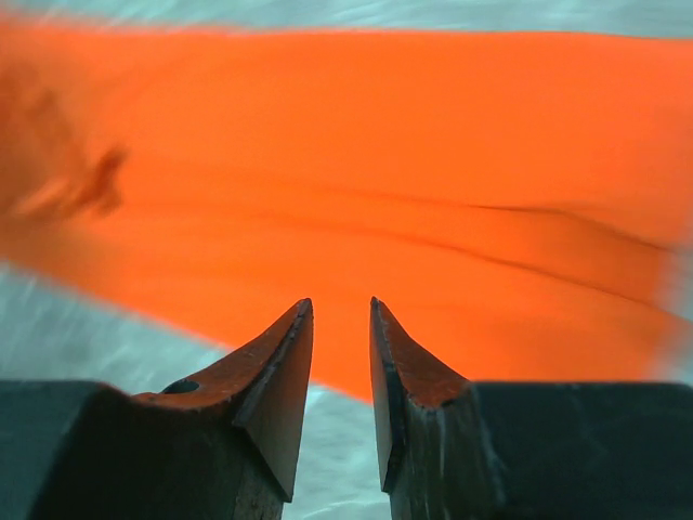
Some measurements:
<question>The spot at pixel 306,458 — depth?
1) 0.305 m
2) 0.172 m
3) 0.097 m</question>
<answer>1</answer>
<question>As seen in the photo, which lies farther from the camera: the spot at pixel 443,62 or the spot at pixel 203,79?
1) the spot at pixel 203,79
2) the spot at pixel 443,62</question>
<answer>1</answer>
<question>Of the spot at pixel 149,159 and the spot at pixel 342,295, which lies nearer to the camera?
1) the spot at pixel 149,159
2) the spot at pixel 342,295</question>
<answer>2</answer>
